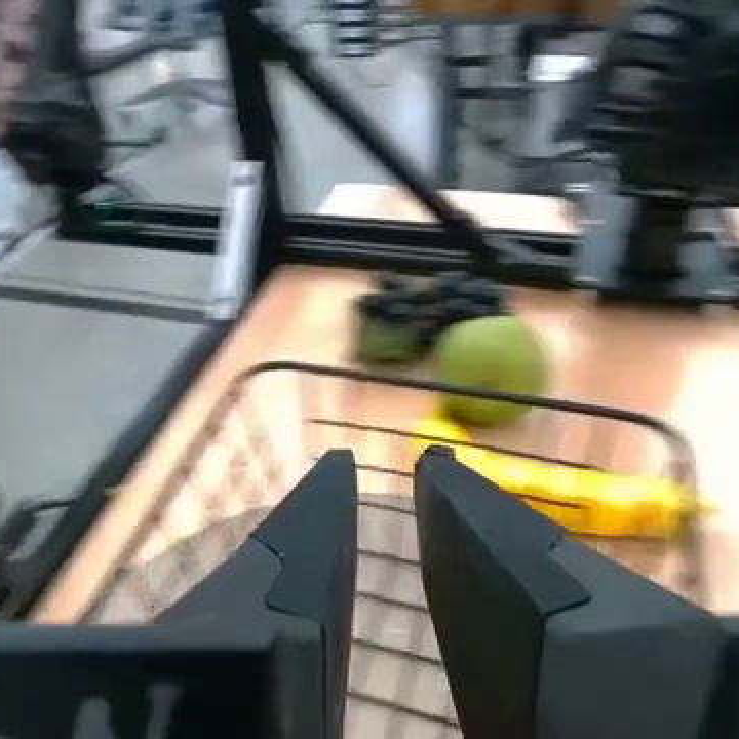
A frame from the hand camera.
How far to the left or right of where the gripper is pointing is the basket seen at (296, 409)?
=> From here, 4.0 centimeters to the left.
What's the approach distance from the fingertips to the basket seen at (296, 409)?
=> Still 38.3 centimeters.
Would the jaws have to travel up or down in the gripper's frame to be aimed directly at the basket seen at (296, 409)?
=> It's down in the gripper's frame.
